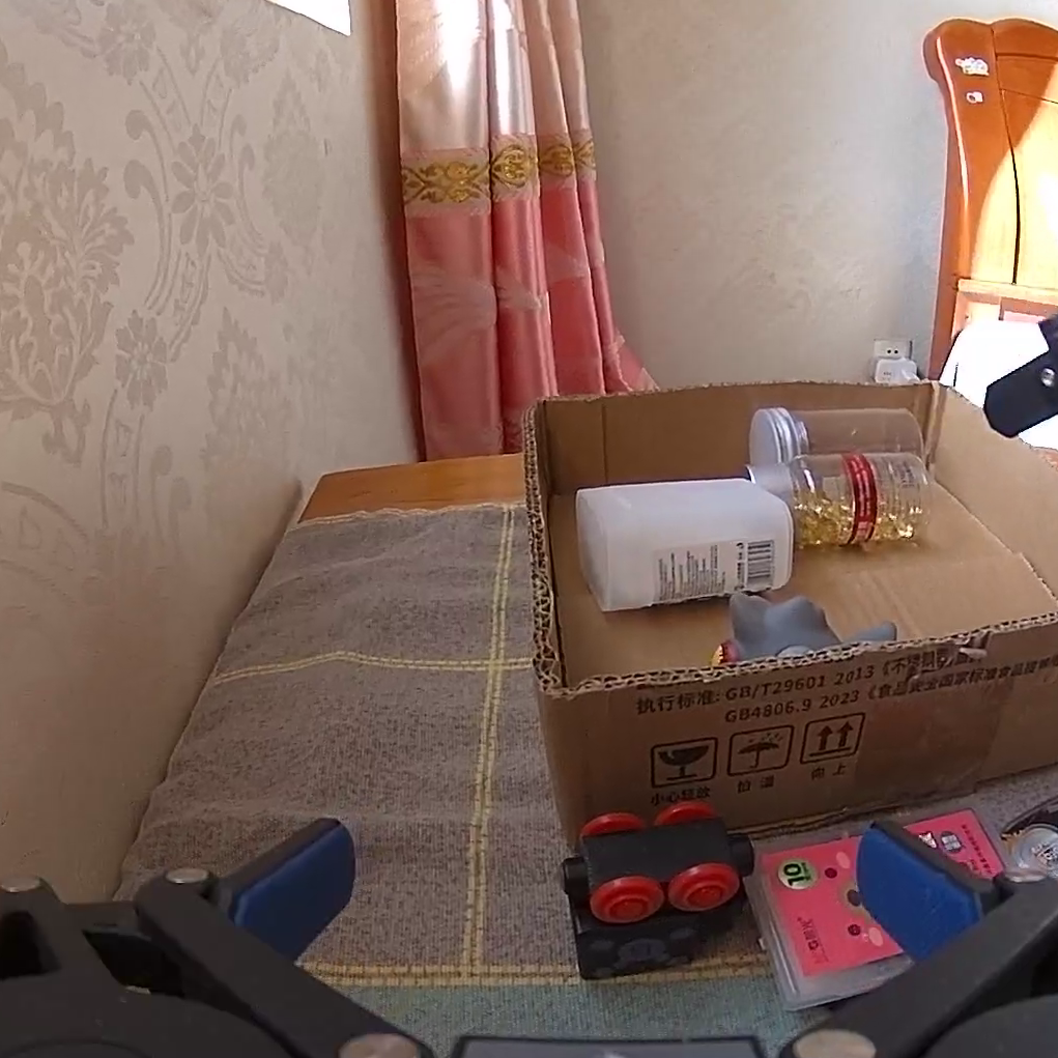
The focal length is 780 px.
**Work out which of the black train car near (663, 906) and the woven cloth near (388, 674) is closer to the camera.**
The black train car

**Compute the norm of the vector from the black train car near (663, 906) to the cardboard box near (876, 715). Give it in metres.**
Approx. 0.088m

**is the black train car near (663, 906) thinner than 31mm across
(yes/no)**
No

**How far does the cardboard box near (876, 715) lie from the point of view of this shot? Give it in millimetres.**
Approx. 229mm

